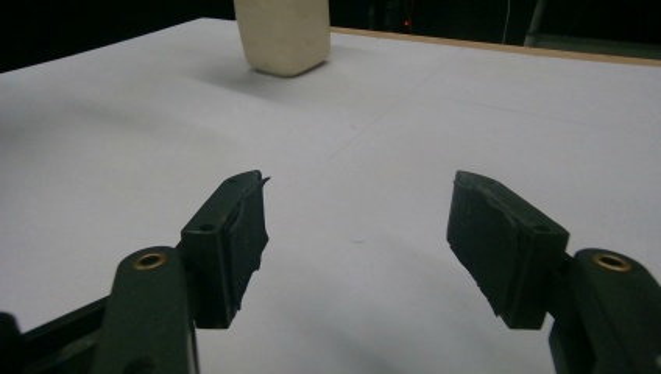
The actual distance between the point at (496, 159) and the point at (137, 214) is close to 230 mm.
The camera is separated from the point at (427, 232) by 177 mm.
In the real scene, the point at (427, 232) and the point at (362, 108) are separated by 153 mm, point to point.
